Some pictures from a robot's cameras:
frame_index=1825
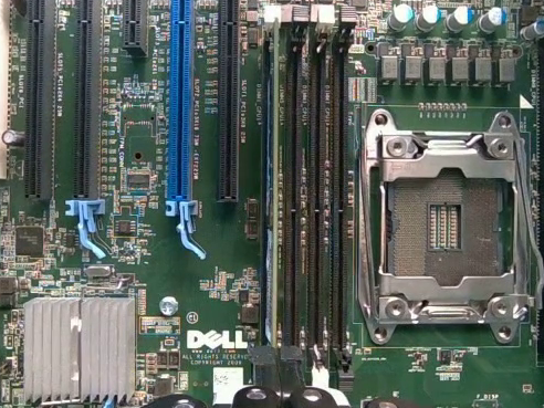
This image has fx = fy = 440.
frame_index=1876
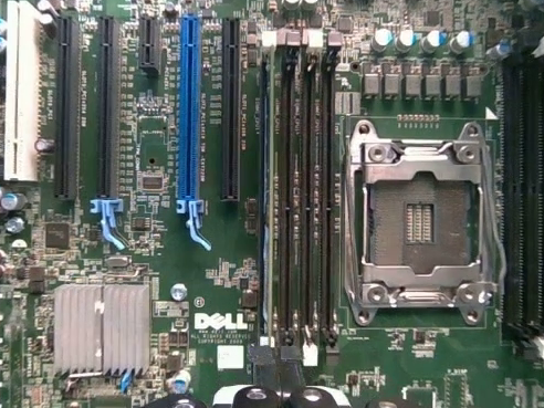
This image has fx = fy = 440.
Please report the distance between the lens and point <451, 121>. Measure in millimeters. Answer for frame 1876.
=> 228 millimeters
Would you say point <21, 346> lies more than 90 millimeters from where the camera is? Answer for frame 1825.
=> yes
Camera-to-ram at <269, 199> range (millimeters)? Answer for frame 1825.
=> 190 millimeters
